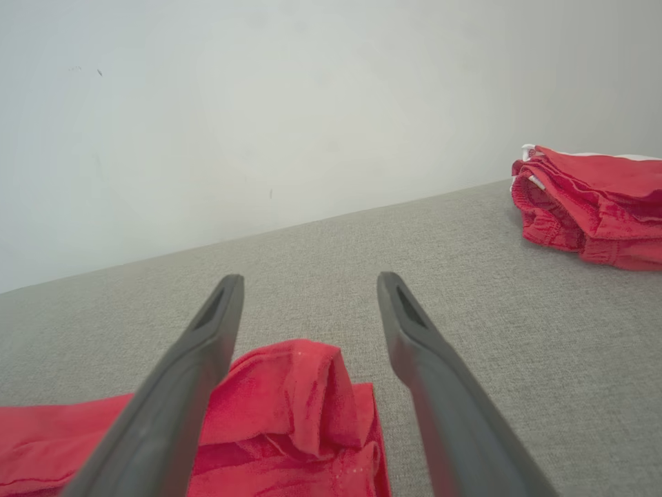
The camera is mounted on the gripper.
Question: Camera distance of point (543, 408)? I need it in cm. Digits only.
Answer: 15.7

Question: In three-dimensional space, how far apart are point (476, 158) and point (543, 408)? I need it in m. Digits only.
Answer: 0.466

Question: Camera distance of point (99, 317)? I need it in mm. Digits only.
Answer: 309

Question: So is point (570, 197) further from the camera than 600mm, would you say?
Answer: Nope.

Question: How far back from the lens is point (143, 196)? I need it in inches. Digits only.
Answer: 23.6

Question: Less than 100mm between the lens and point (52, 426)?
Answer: Nope.

